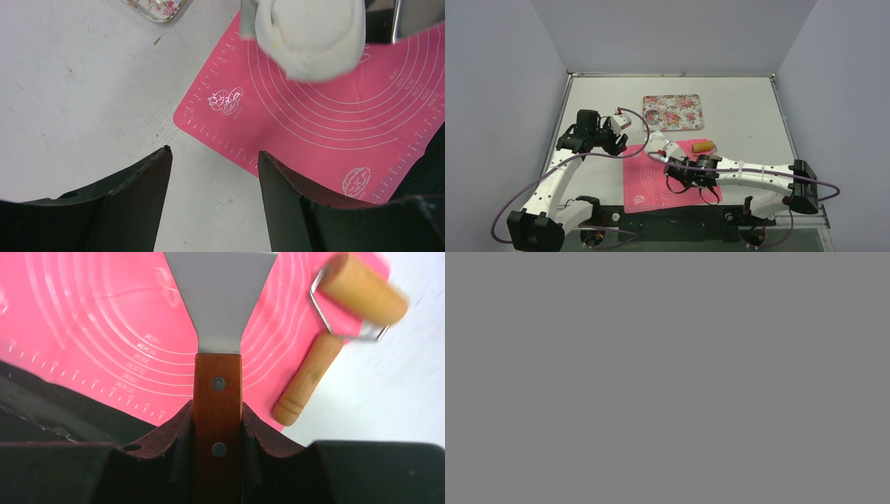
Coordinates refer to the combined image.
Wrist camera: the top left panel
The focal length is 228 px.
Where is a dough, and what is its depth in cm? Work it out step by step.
Location: (309, 36)
Edges: (257, 40), (364, 40)
Apparent size = 364 - 257 = 107 px
Real size ≈ 8.1 cm
Distance from the camera = focal length * real size / apparent size = 228 * 8.1 / 107 = 17.3 cm
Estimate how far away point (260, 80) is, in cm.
29.3
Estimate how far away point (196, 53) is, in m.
0.294
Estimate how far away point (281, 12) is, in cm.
16.8
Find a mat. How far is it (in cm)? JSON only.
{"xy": [315, 125], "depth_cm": 29.4}
